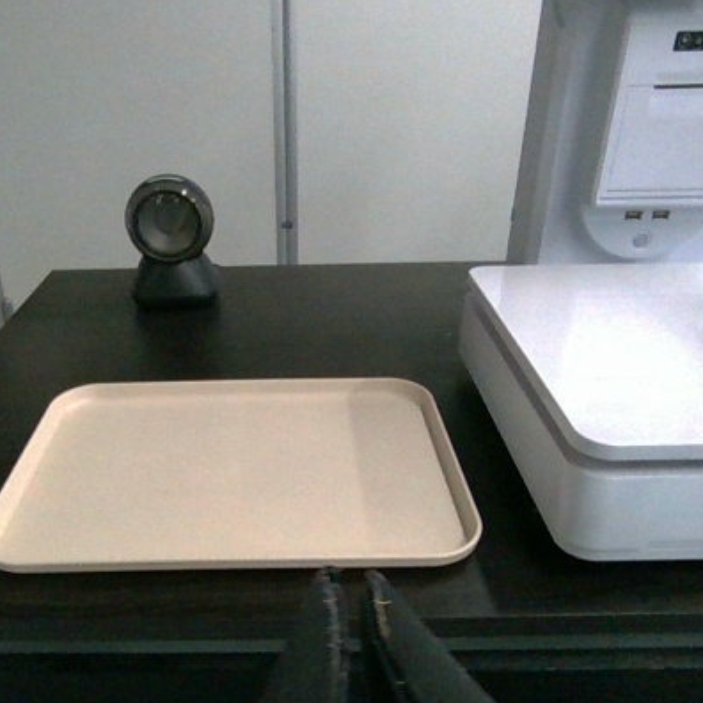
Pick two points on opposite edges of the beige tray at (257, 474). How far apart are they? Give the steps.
Actual span ≈ 30.5 cm
Opposite edges: (10, 478), (461, 471)
Span in the image = sqrt((461 - 10)^2 + (478 - 471)^2) = 451 px
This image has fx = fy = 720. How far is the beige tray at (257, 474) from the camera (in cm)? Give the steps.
Distance from the camera = focal length * actual span / span in the image = 720 * 30.5 / 451 = 48.7 cm
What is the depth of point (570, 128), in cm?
61.6
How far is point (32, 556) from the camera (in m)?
0.43
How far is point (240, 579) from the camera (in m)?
0.41
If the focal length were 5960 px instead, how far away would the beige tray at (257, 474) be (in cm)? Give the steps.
Distance from the camera = focal length * actual span / span in the image = 5960 * 30.5 / 451 = 403.1 cm
